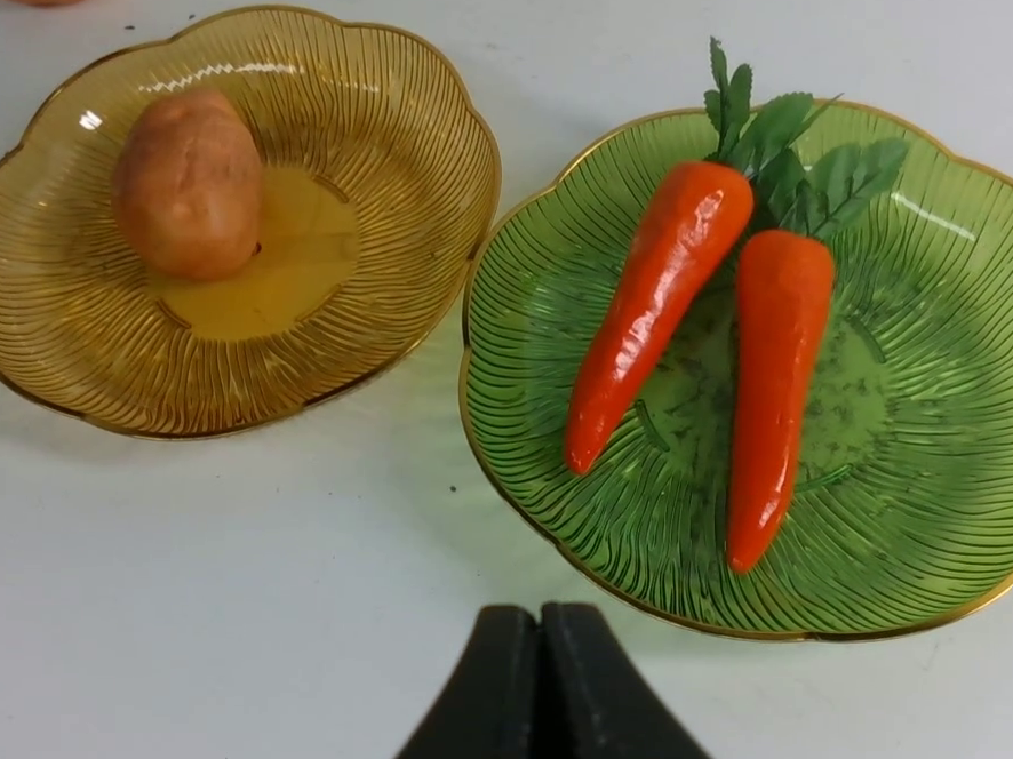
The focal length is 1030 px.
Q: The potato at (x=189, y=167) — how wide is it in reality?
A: Approximately 6.5cm
